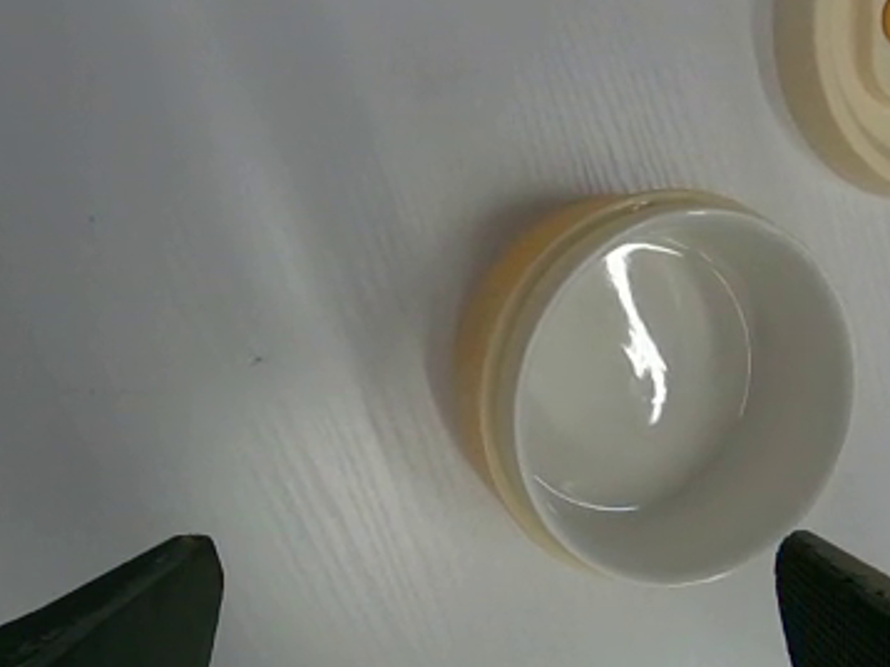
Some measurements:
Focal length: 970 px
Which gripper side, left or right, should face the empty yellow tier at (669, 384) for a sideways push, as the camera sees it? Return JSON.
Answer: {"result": "right"}
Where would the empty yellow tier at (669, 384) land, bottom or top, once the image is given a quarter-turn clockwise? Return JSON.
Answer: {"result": "bottom"}
